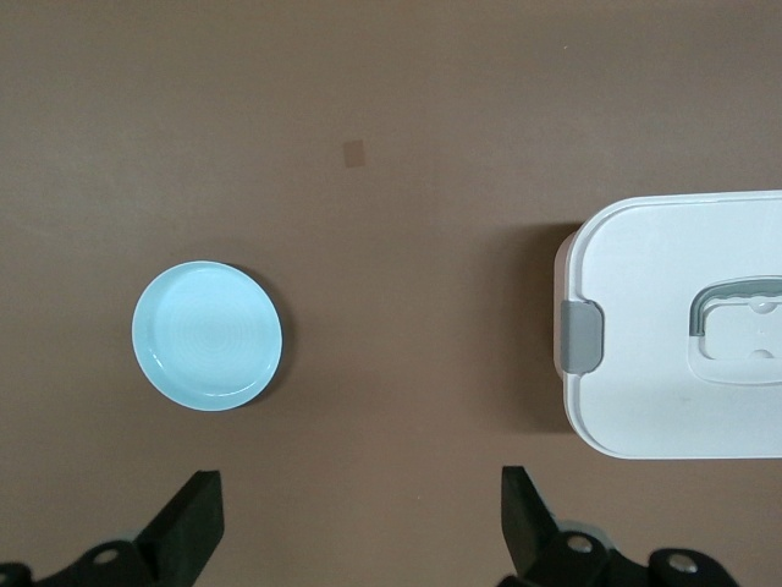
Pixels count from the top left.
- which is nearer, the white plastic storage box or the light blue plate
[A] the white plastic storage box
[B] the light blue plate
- A
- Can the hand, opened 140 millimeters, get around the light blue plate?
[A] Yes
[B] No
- B
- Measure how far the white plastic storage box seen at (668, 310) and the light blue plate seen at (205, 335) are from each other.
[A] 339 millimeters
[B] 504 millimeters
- B
